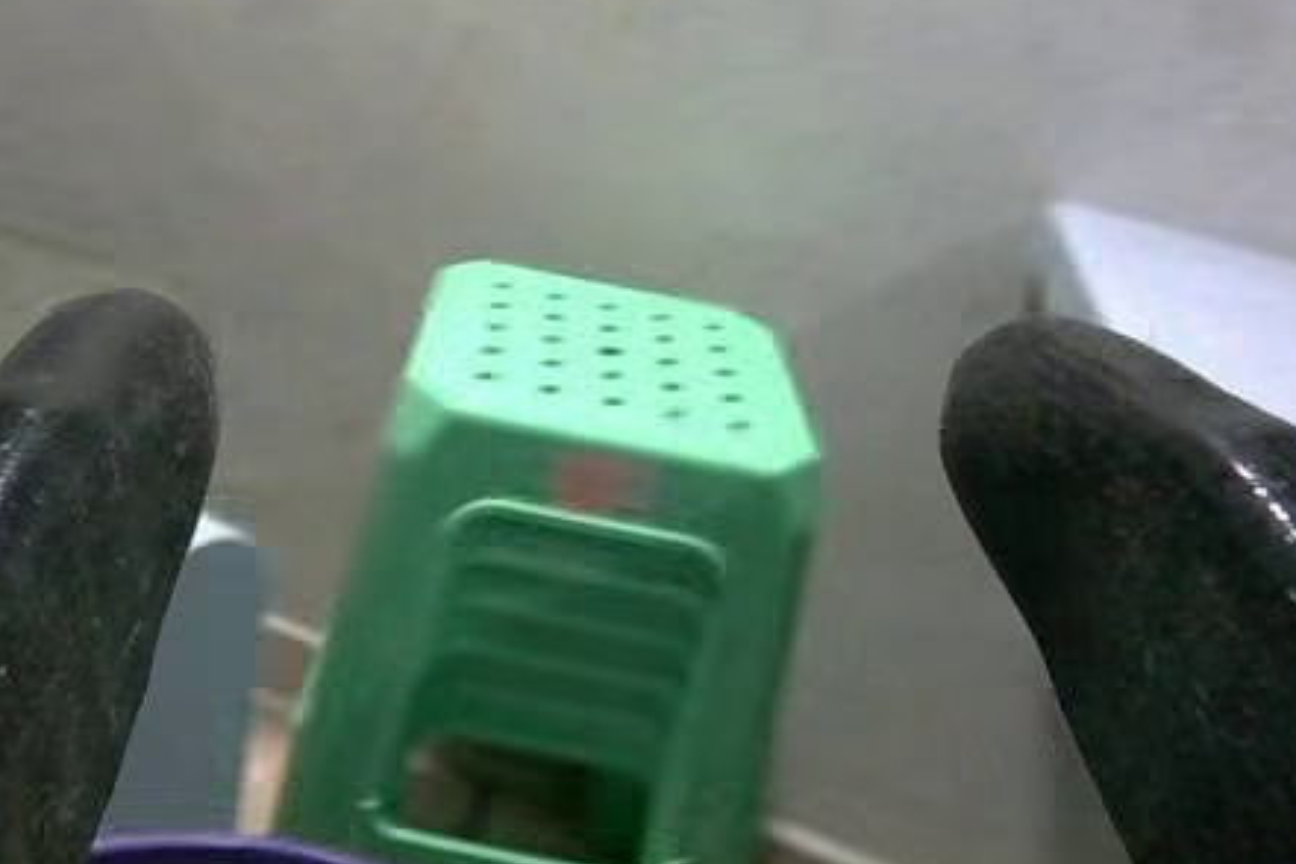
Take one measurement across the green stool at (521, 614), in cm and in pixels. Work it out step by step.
Actual size ≈ 27.9 cm
Edge pixels: (352, 584), (783, 662)
Size in the image = sqrt((783 - 352)^2 + (662 - 584)^2) = 438 px
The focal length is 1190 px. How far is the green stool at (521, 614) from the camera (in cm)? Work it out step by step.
Depth = focal length * actual size / size in the image = 1190 * 27.9 / 438 = 75.8 cm
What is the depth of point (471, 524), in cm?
74.3
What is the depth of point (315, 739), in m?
0.791
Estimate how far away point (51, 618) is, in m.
0.067
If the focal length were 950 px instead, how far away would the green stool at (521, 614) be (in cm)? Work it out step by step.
Depth = focal length * actual size / size in the image = 950 * 27.9 / 438 = 60.5 cm
